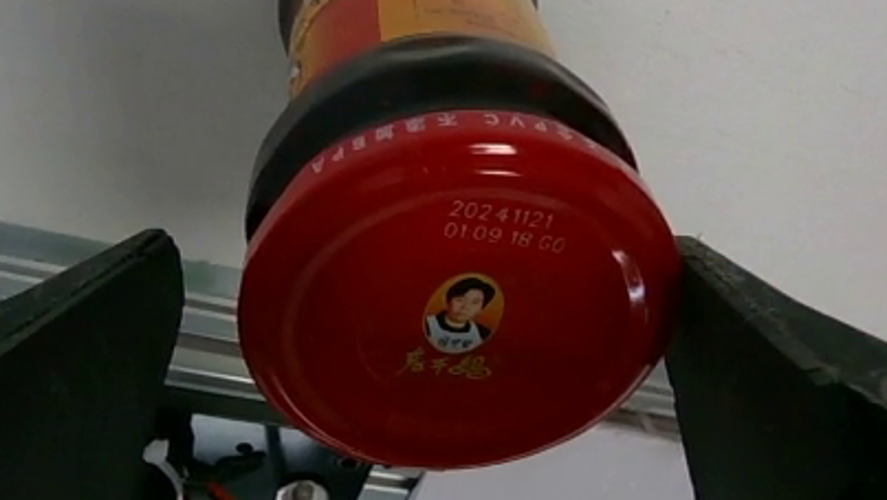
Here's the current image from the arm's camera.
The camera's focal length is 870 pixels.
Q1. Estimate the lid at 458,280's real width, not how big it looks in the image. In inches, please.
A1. roughly 2.4 in

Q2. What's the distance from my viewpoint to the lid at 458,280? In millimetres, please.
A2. roughly 121 mm

